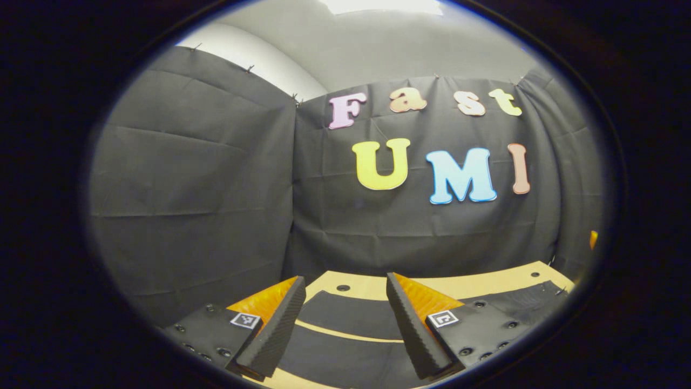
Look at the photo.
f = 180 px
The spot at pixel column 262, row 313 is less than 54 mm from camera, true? Nope.
